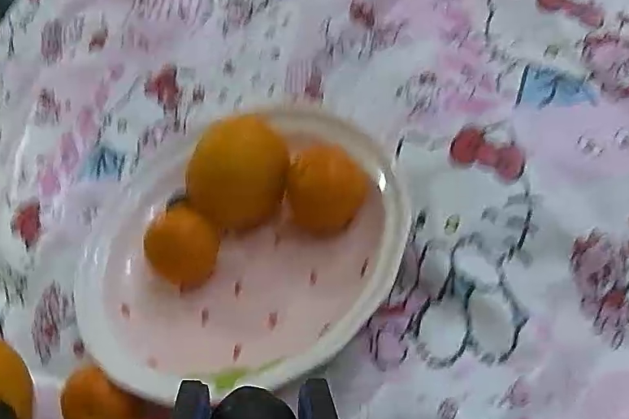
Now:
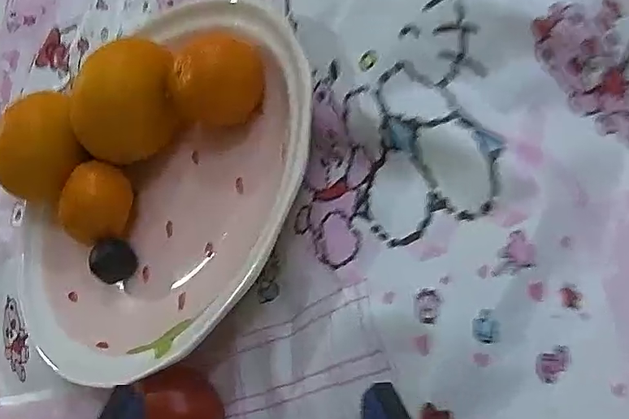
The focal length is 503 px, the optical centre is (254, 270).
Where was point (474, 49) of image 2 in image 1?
[529, 244]
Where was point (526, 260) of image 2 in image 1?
[520, 401]
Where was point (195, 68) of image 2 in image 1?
[318, 176]
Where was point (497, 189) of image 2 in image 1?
[515, 347]
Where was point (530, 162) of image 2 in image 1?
[542, 336]
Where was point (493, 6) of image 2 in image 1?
[553, 217]
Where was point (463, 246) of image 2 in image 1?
[481, 379]
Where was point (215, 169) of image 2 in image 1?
[293, 256]
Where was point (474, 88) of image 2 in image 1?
[519, 271]
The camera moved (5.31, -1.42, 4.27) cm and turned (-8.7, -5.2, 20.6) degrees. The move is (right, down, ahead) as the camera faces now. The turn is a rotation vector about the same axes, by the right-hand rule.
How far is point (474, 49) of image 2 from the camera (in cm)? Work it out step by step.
Match in image 1: (529, 244)
Lens distortion: too large to triangulate
Estimated depth ≈ 14.5 cm
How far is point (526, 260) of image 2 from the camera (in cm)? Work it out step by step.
Match in image 1: (520, 401)
Lens distortion: too large to triangulate
Estimated depth ≈ 12.3 cm
